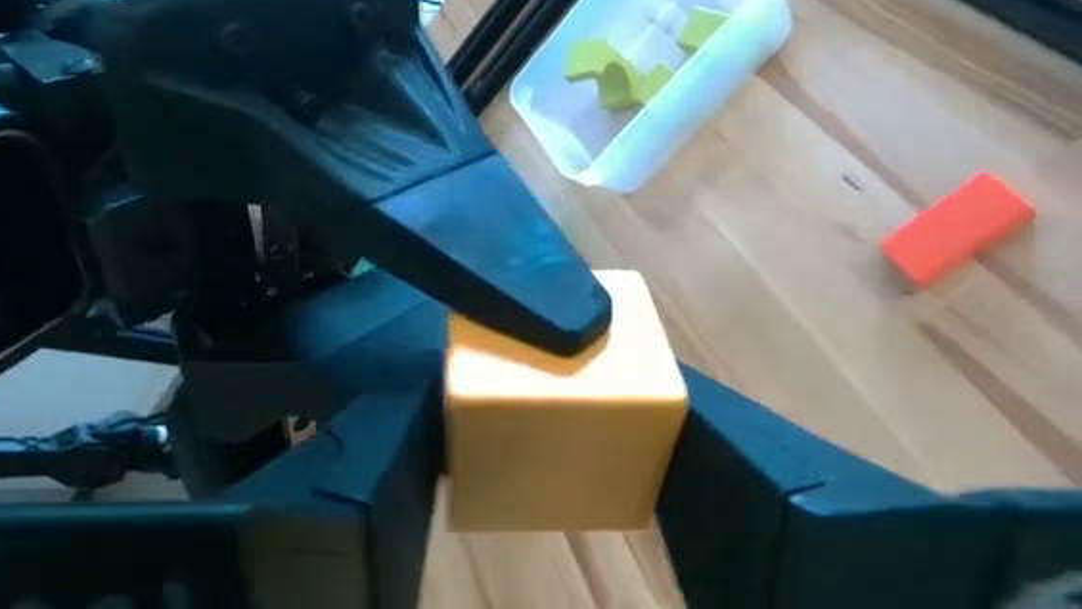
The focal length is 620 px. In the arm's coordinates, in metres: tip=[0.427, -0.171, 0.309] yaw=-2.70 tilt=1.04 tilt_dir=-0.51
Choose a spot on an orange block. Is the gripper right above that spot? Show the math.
Orange block: pixel (563, 422)
Where the gripper would land: (936, 485)
Offset right in the image ≈ 0.017 m, ignoring height (the point only appears left of the landing spot because of the viewpoint)
Offset up in the image ≈ -0.013 m, ignoring height (the point only appears above the landing spot because of the viewpoint)
Image right, in the arm's axes = (cos(yaw), sin(yaw)) = (cos(-2.70), sin(-2.70)) = (-0.904, -0.427)
Image up, in the arm's axes = (-sin(yaw), cos(yaw)) = (0.427, -0.904)
Move = offset right · image right + offset up · image up = 0.017 · (-0.904, -0.427) + (-0.013) · (0.427, -0.904) = (-0.021, 0.004) m
Target = tip + move = (0.427, -0.171) + (-0.021, 0.004) = (0.406, -0.167) m
Length of the move = √((-0.021)² + 0.004²) = 0.021 m
Lined up (within 0.02 m)? 0.021 ≥ 0.02, so no
